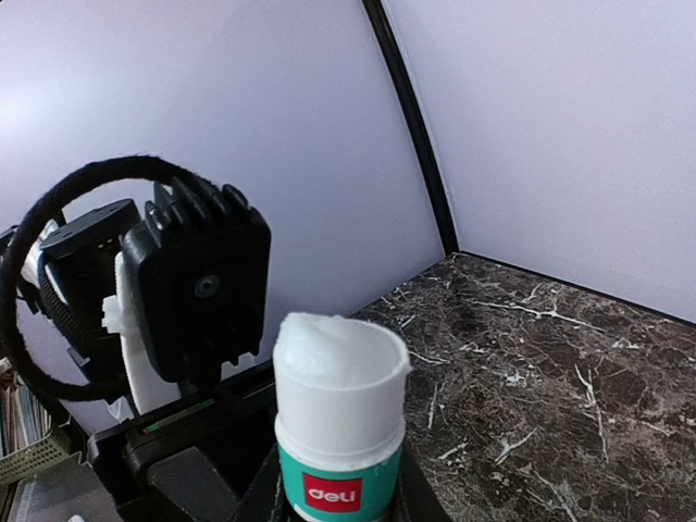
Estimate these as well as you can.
How far does point column 393, row 318 lie from the point of view of this shot? Give it in inches. Return JSON.
=> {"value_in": 29.2}
In three-dimensional space, how far apart are point column 558, row 104 and point column 646, row 410? Give it in inches. Return JSON.
=> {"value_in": 18.4}
Estimate the true distance between point column 393, row 318 and point column 190, row 25. Give it in inches. Return JSON.
=> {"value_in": 28.0}
I'm checking: point column 558, row 104 further than 44 in from the camera? Return JSON.
=> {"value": false}
Which object lies further away from the lens, point column 350, row 188 or point column 597, row 228? Return JSON.
=> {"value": "point column 350, row 188"}
